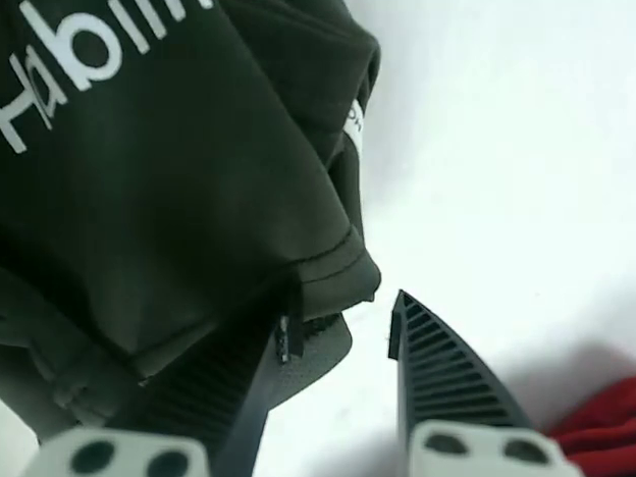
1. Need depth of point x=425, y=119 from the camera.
136 mm.
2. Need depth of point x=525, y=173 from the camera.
143 mm.
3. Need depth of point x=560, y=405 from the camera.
174 mm.
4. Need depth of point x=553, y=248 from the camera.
152 mm.
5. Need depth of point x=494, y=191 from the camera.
144 mm.
